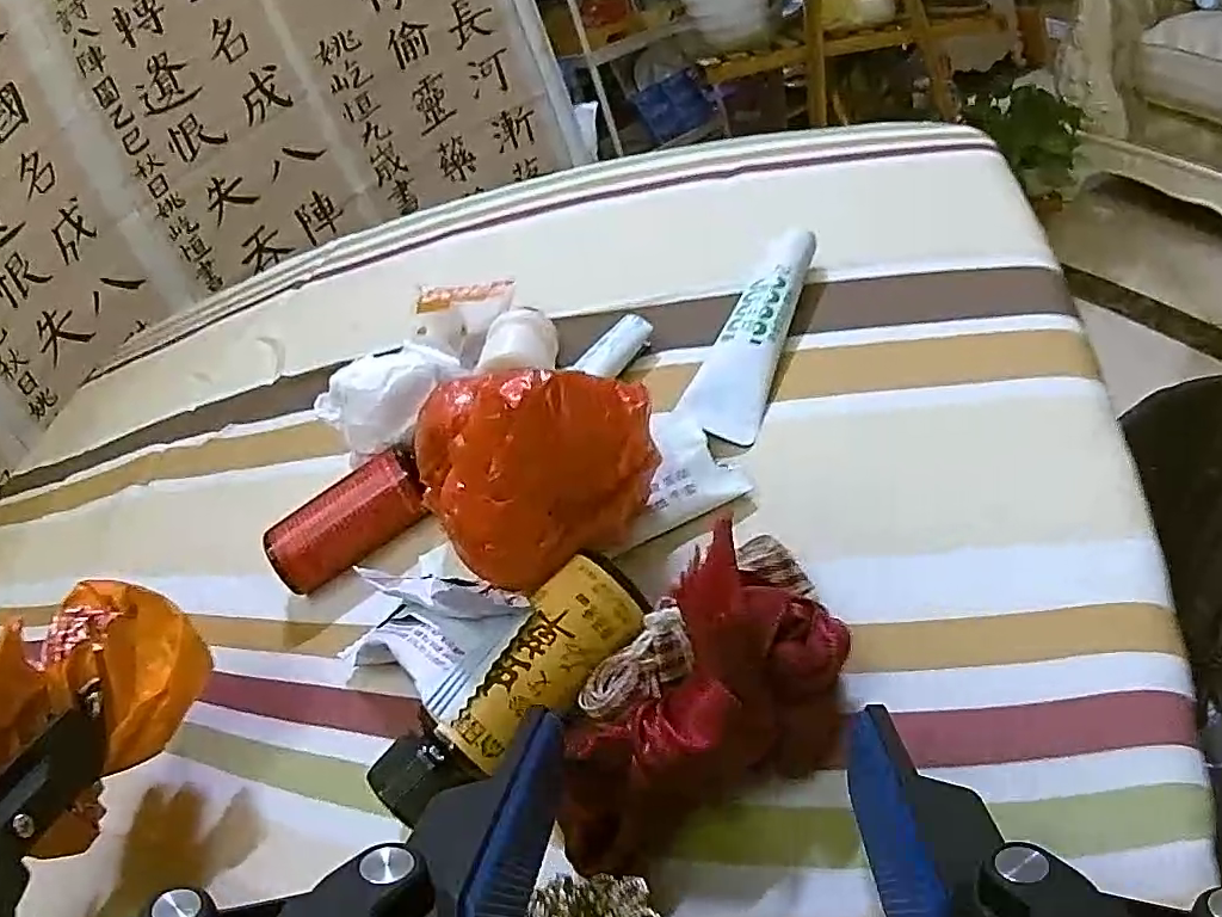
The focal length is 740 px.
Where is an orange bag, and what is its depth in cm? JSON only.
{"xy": [536, 465], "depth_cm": 14.6}
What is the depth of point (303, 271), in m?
0.426
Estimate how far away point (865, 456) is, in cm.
18.5
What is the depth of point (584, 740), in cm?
13.0
